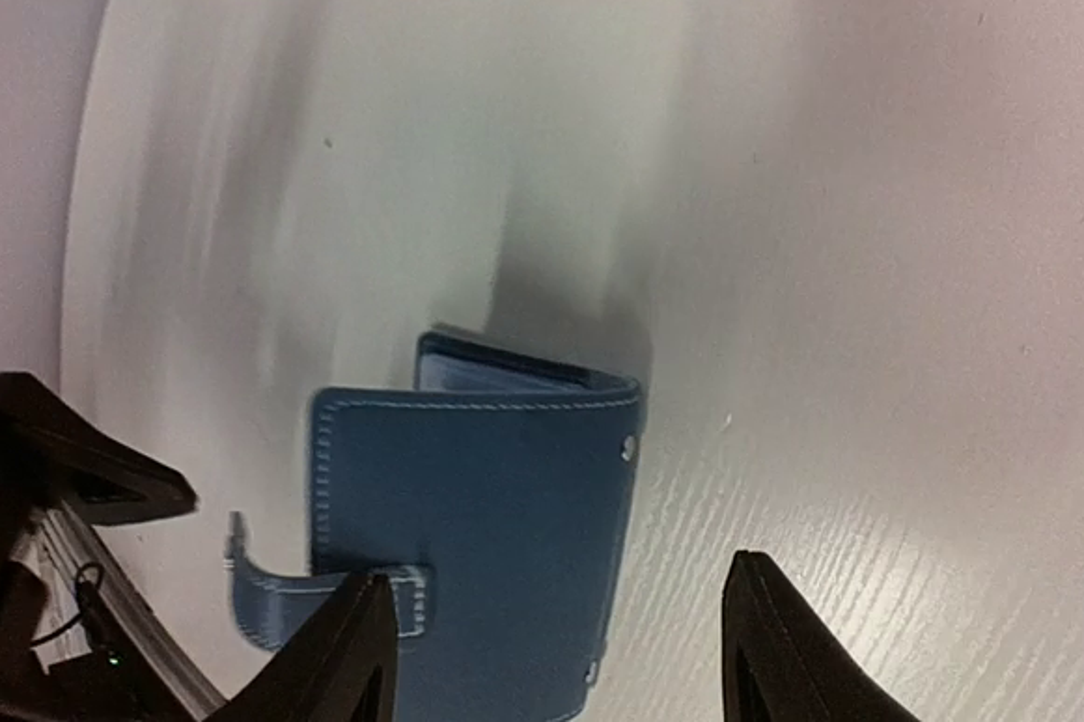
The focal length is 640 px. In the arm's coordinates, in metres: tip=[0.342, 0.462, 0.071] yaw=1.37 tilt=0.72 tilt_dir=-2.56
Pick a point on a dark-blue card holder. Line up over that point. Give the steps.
Dark-blue card holder: pixel (474, 487)
Where the gripper would land: (692, 484)
Offset right in the image ≈ -0.033 m
Offset up in the image ≈ 0.008 m
Image right, in the arm's axes = (cos(yaw), sin(yaw)) = (cos(1.37), sin(1.37)) = (0.199, 0.980)
Image up, in the arm's axes = (-sin(yaw), cos(yaw)) = (-0.980, 0.199)
Move = offset right × image right + offset up × image up = -0.033 × (0.199, 0.980) + 0.008 × (-0.980, 0.199) = (-0.014, -0.031) m
Goal = tip + move = (0.342, 0.462) + (-0.014, -0.031) = (0.328, 0.431) m
Length of the move = √((-0.014)² + (-0.031)²) = 0.034 m
Already lined up (within 0.02 m)? 0.034 ≥ 0.02, so no
